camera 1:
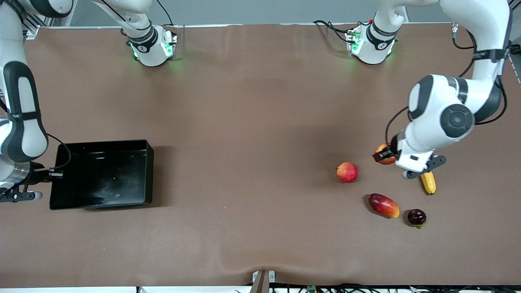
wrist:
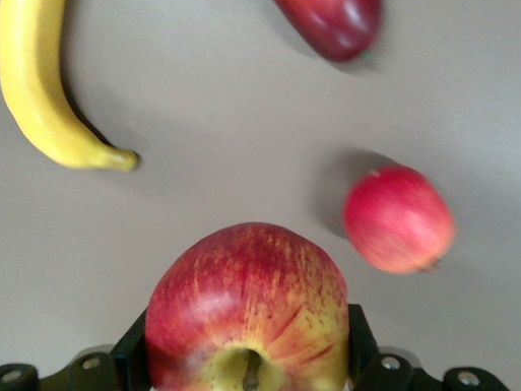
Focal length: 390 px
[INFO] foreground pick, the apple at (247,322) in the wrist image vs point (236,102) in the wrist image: the apple at (247,322) in the wrist image
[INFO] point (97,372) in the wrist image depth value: 11.0 cm
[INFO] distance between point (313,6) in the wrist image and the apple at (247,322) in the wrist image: 21.2 cm
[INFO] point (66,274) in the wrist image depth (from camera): 39.5 cm
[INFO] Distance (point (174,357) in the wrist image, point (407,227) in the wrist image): 18.7 cm
